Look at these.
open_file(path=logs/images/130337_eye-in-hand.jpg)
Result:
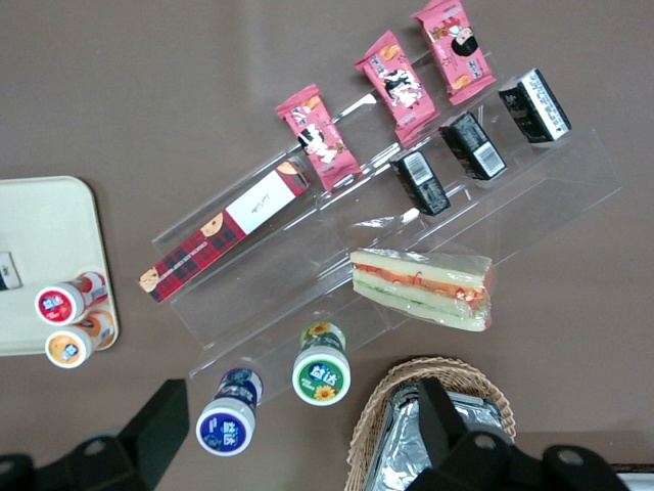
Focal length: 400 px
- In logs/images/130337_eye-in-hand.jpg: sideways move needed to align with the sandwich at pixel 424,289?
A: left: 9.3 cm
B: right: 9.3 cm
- B
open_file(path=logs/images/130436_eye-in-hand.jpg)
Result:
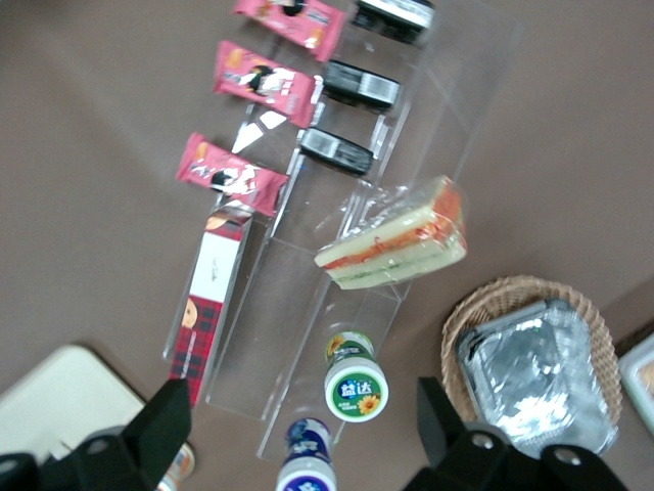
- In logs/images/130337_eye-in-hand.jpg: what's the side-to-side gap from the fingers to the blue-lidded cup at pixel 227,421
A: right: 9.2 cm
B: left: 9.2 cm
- B
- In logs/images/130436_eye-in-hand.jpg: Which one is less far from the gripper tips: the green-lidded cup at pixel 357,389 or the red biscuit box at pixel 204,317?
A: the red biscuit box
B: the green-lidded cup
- B
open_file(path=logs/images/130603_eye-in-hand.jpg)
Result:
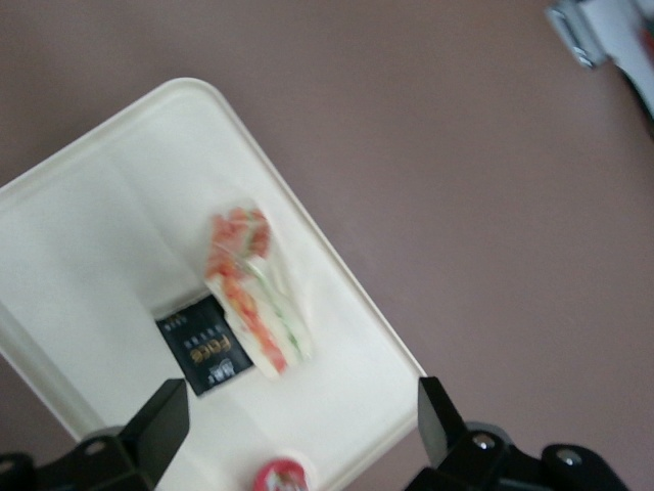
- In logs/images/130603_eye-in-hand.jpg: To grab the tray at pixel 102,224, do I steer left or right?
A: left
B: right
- A
